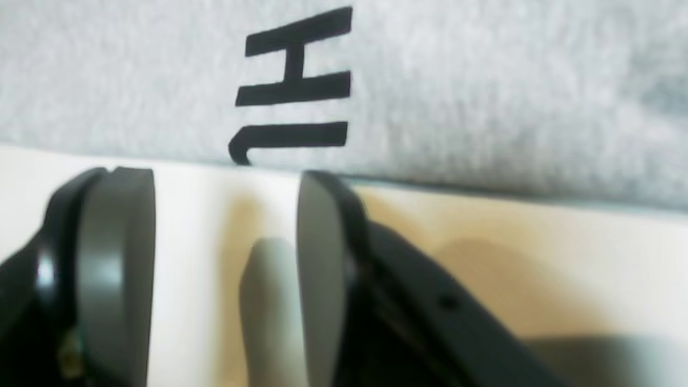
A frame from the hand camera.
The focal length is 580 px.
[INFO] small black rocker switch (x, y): Not in view.
